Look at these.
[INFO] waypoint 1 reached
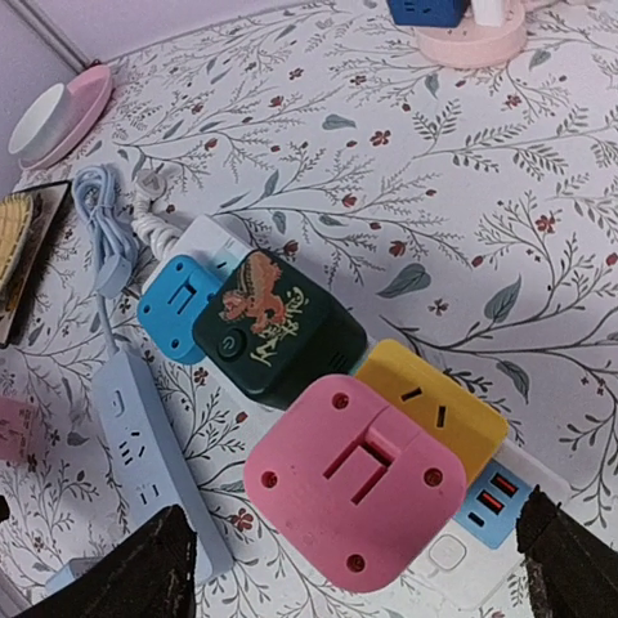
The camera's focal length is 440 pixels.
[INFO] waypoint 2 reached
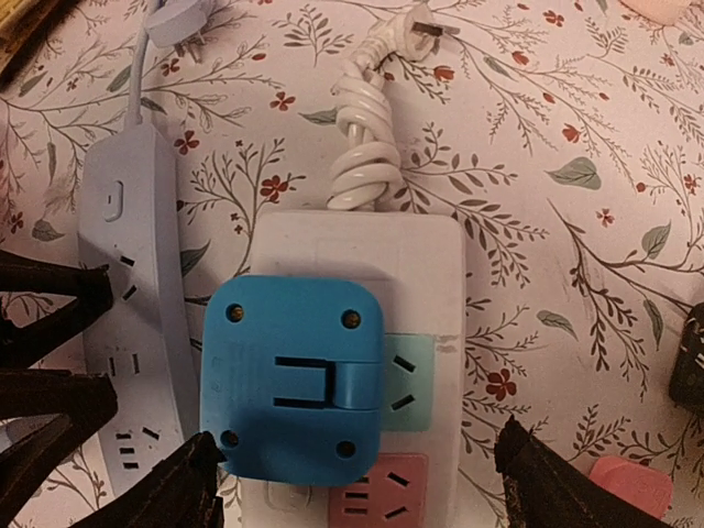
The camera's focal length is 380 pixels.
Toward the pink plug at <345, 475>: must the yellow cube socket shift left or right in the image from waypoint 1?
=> Left.
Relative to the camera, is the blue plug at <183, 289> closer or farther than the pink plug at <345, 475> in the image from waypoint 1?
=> Farther.
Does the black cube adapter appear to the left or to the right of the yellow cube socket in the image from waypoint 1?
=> Left.
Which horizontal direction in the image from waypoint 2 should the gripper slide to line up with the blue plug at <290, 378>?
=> Left.
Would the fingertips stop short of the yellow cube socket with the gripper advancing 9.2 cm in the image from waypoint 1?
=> No.
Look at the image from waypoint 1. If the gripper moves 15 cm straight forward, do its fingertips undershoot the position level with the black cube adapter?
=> No.
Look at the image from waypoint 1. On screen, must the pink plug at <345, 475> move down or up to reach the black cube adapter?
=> Up.
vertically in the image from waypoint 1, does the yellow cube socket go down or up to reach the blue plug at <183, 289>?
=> Up.
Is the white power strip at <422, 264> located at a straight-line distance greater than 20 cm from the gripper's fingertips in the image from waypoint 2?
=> No.
